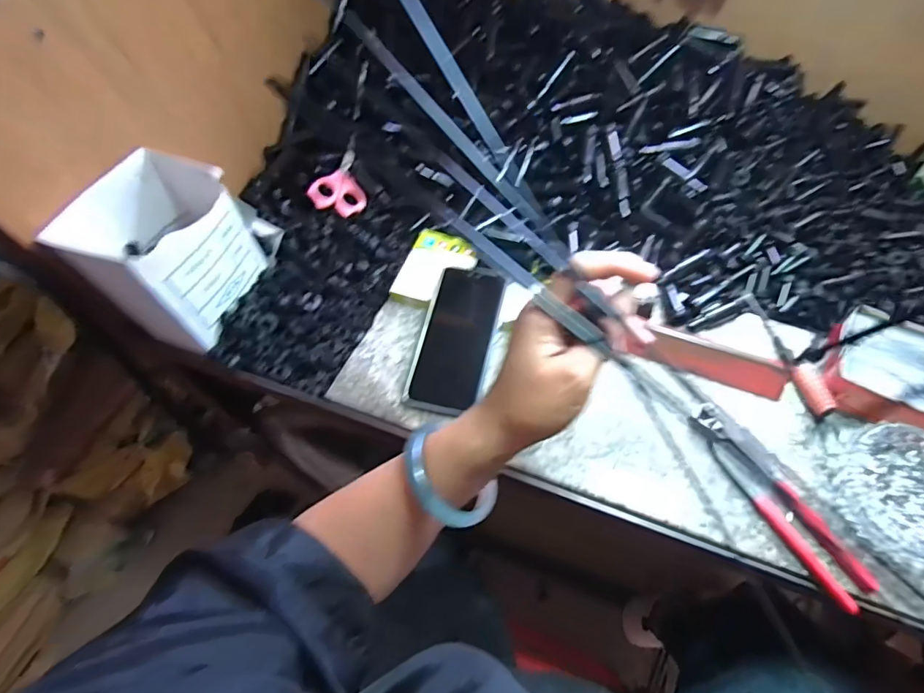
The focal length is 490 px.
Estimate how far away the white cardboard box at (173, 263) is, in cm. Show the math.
Edge pixels: (57, 215), (215, 346)
Physical span across the view ≈ 19.9 cm
Span in pixels = sqrt((215 - 57)^2 + (346 - 215)^2) = 205 px
Depth = focal length * physical span / span in pixels = 490 * 19.9 / 205 = 47.6 cm
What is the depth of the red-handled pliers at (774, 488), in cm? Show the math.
Edge pixels: (693, 414), (859, 612)
Physical span across the view ≈ 23.1 cm
Span in pixels = sqrt((859 - 693)^2 + (612 - 414)^2) = 258 px
Depth = focal length * physical span / span in pixels = 490 * 23.1 / 258 = 43.9 cm
